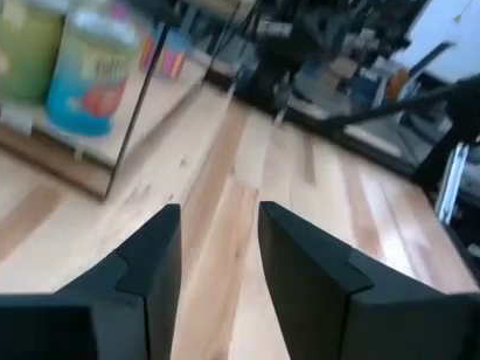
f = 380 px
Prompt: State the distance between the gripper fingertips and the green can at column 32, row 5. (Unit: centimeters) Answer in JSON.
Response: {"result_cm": 28}

